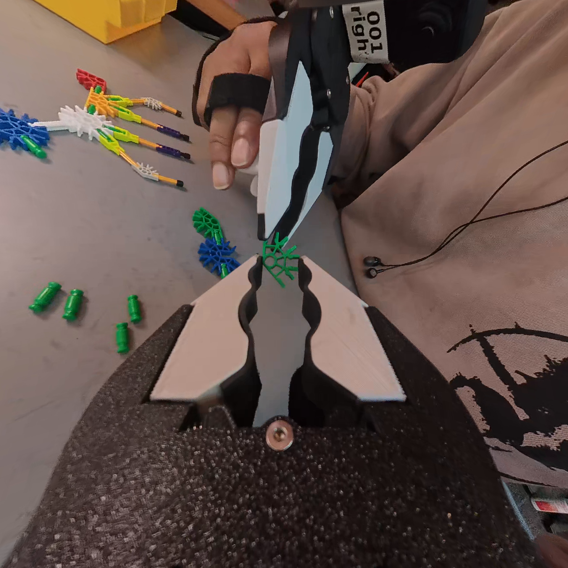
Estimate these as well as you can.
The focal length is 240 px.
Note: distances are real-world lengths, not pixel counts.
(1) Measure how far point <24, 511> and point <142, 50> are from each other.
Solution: about 18.9 inches
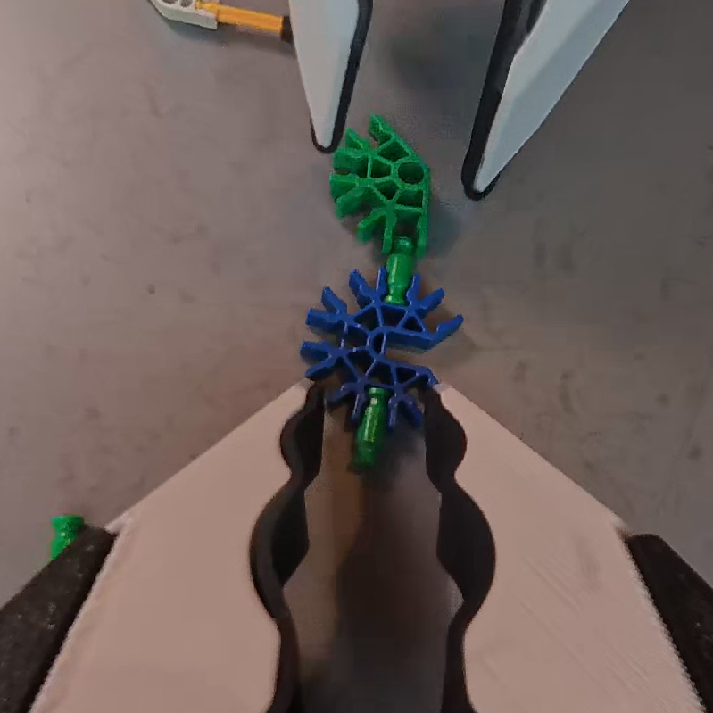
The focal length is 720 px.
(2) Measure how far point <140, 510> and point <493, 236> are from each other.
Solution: about 4.6 inches
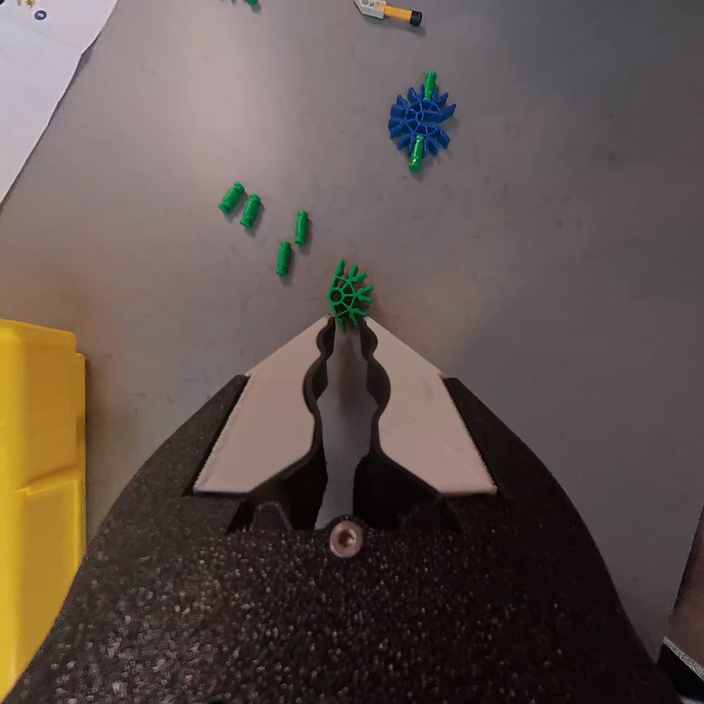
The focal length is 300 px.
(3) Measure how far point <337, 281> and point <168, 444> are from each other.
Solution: about 4.5 inches
